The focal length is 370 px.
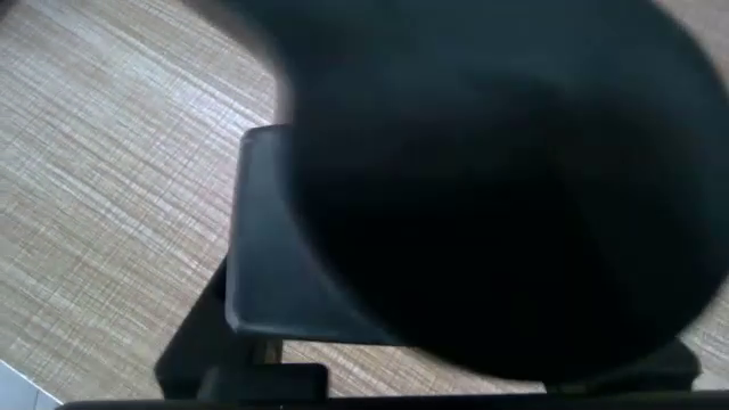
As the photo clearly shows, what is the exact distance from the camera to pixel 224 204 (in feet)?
0.530

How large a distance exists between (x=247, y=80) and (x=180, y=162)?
0.049 metres

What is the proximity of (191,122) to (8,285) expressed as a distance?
0.323 ft

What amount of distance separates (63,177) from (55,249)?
3.2 centimetres

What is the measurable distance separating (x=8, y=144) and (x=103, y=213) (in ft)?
0.184

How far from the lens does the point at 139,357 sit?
0.145 meters

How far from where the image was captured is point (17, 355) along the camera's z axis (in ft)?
0.469

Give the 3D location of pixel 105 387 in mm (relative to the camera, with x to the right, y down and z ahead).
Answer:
(-100, 71, 141)

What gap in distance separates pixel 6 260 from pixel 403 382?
0.558 feet

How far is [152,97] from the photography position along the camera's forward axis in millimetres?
173

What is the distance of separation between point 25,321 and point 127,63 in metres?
0.120

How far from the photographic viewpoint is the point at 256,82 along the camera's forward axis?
176 millimetres

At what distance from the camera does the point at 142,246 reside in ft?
0.511

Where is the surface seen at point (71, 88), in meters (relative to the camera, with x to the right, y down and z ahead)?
(-0.137, -0.054, 0.172)

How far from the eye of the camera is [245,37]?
182 millimetres

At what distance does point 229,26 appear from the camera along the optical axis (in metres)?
0.182

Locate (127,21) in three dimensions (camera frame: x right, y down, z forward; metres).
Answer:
(-0.117, -0.090, 0.182)

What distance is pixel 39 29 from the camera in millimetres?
178
